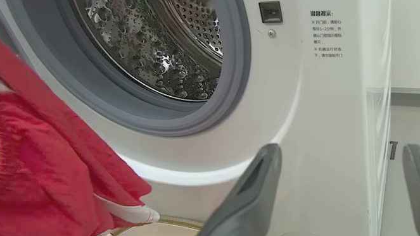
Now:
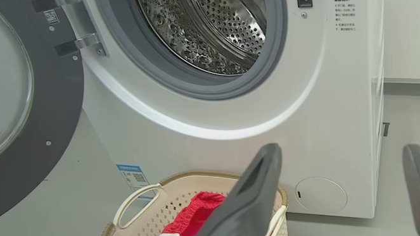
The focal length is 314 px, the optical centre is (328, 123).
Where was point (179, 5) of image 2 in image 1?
[150, 8]
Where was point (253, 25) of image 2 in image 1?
hidden
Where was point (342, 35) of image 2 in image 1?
[324, 62]
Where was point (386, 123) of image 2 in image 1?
[393, 142]
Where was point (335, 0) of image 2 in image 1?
[312, 14]
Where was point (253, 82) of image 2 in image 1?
[215, 116]
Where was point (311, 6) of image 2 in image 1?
[281, 21]
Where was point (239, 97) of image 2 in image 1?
[201, 134]
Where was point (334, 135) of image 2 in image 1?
[320, 186]
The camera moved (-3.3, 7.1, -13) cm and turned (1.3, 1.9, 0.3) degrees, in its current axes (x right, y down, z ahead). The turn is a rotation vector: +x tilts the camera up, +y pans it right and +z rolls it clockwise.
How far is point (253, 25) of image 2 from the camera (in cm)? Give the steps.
Same point in image 1: hidden, so can't triangulate
Depth ≈ 80.9 cm
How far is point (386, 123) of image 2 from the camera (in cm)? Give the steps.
Same point in image 1: (393, 142)
Lens distortion: small
Corrected for the turn = (393, 142) rotated by (-1.3, -1.9, -0.3) degrees = (382, 149)
Parallax in y = 149 - 123 = 26 px
Pixels from centre = 149 - 123 = 26 px
Depth = (focal length * move down - pixels from centre * move ahead) / parallax = (314 * 7.1 - 26 * (-13)) / 26 = (2229.4 - (-338)) / 26 = 2567.4 / 26 = 98.7 cm
